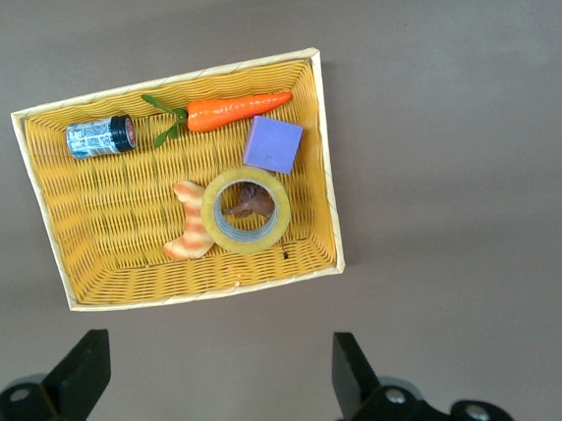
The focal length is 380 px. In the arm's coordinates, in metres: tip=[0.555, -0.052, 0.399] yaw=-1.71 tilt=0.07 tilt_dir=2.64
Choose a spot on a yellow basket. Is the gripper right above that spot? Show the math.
Yellow basket: at (111, 208)
Spot straight below the gripper: (245, 198)
Error right in the picture ≈ -0.200 m
Error up in the picture ≈ -0.017 m
Picture right, in the arm's axes = (cos(yaw), sin(yaw)) = (cos(-1.71), sin(-1.71)) = (-0.139, -0.990)
Picture up, in the arm's axes = (-sin(yaw), cos(yaw)) = (0.990, -0.139)
Move = error right × picture right + error up × picture up = -0.200 × (-0.139, -0.990) + (-0.017) × (0.990, -0.139) = (0.011, 0.200) m
New position = tip + move = (0.555, -0.052) + (0.011, 0.200) = (0.566, 0.148) m
Distance to move = √(0.011² + 0.200²) = 0.200 m
Lined up (within 0.02 m)? 0.200 ≥ 0.02, so no
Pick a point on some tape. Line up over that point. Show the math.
Tape: at (240, 240)
Spot straight below the gripper: (245, 198)
Error right in the picture ≈ -0.007 m
Error up in the picture ≈ -0.047 m
Picture right, in the arm's axes = (cos(yaw), sin(yaw)) = (cos(-1.71), sin(-1.71)) = (-0.139, -0.990)
Picture up, in the arm's axes = (-sin(yaw), cos(yaw)) = (0.990, -0.139)
Move = error right × picture right + error up × picture up = -0.007 × (-0.139, -0.990) + (-0.047) × (0.990, -0.139) = (-0.046, 0.013) m
New position = tip + move = (0.555, -0.052) + (-0.046, 0.013) = (0.509, -0.039) m
Distance to move = √((-0.046)² + 0.013²) = 0.048 m
Lined up already (within 0.02 m)? 0.048 ≥ 0.02, so no
